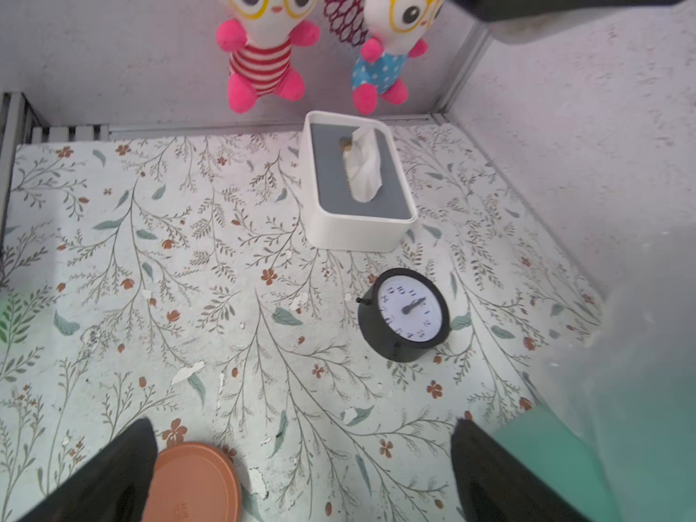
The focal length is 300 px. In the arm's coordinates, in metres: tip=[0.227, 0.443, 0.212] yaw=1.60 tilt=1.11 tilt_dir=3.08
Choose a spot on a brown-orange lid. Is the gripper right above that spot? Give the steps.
Brown-orange lid: pixel (194, 494)
Where the gripper would land: (262, 479)
Error right in the picture ~ -0.049 m
Error up in the picture ~ -0.011 m
Picture right, in the arm's axes = (cos(yaw), sin(yaw)) = (cos(1.60), sin(1.60)) = (-0.029, 1.000)
Picture up, in the arm's axes = (-sin(yaw), cos(yaw)) = (-1.000, -0.029)
Move = error right * picture right + error up * picture up = -0.049 * (-0.029, 1.000) + (-0.011) * (-1.000, -0.029) = (0.012, -0.049) m
Target = tip + move = (0.227, 0.443) + (0.012, -0.049) = (0.239, 0.394) m
Length of the move = sqrt(0.012**2 + (-0.049)**2) = 0.050 m
Lined up (within 0.02 m)? 0.050 >= 0.02, so no
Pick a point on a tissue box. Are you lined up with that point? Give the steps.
Tissue box: pixel (345, 225)
Where the gripper would land: (262, 479)
Error right in the picture ~ 0.069 m
Error up in the picture ~ 0.222 m
Picture right, in the arm's axes = (cos(yaw), sin(yaw)) = (cos(1.60), sin(1.60)) = (-0.029, 1.000)
Picture up, in the arm's axes = (-sin(yaw), cos(yaw)) = (-1.000, -0.029)
Move = error right * picture right + error up * picture up = 0.069 * (-0.029, 1.000) + 0.222 * (-1.000, -0.029) = (-0.224, 0.063) m
Target = tip + move = (0.227, 0.443) + (-0.224, 0.063) = (0.003, 0.506) m
Length of the move = sqrt((-0.224)**2 + 0.063**2) = 0.233 m
Lined up (within 0.02 m)? 0.233 >= 0.02, so no
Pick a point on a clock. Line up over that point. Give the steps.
Clock: pixel (402, 306)
Where the gripper would land: (262, 479)
Error right in the picture ~ 0.133 m
Error up in the picture ~ 0.145 m
Picture right, in the arm's axes = (cos(yaw), sin(yaw)) = (cos(1.60), sin(1.60)) = (-0.029, 1.000)
Picture up, in the arm's axes = (-sin(yaw), cos(yaw)) = (-1.000, -0.029)
Move = error right * picture right + error up * picture up = 0.133 * (-0.029, 1.000) + 0.145 * (-1.000, -0.029) = (-0.149, 0.129) m
Target = tip + move = (0.227, 0.443) + (-0.149, 0.129) = (0.078, 0.572) m
Length of the move = sqrt((-0.149)**2 + 0.129**2) = 0.197 m
Lined up to begin with (within 0.02 m)? 0.197 >= 0.02, so no
